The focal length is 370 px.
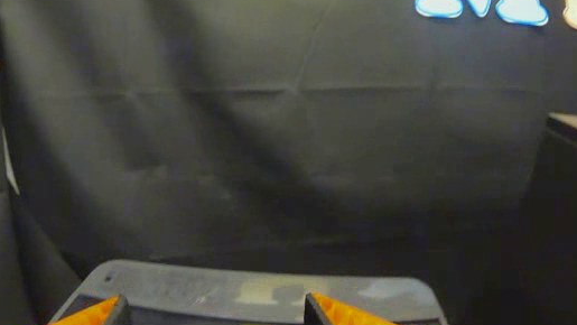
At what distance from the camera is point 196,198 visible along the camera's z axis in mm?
714

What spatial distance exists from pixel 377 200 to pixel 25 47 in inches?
31.06

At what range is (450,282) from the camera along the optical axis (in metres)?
0.87

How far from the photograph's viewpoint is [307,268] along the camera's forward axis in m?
0.81

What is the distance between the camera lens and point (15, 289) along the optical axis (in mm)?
500

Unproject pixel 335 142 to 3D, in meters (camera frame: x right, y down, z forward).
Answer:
(0.096, -0.045, 0.737)

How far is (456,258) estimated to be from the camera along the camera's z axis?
0.85m

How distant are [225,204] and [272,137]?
184 millimetres

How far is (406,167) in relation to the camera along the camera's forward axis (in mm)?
774

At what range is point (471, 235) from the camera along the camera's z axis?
837 millimetres

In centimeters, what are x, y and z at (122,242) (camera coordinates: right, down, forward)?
(-33.2, 19.2, 67.8)

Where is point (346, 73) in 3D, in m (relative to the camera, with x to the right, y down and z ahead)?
(0.120, -0.200, 0.705)

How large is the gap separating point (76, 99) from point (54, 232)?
0.32 meters

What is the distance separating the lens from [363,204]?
0.78 metres

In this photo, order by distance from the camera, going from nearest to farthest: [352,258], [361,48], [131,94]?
[131,94], [361,48], [352,258]

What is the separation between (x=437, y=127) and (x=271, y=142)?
36.7cm

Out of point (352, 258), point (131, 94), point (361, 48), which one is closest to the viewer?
point (131, 94)

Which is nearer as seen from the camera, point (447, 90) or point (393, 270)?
point (447, 90)

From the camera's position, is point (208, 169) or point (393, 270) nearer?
point (208, 169)

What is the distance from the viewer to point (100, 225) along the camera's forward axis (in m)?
0.65

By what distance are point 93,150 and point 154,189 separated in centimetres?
14.9

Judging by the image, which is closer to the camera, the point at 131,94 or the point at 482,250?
the point at 131,94

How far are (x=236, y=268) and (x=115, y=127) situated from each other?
1.414 ft
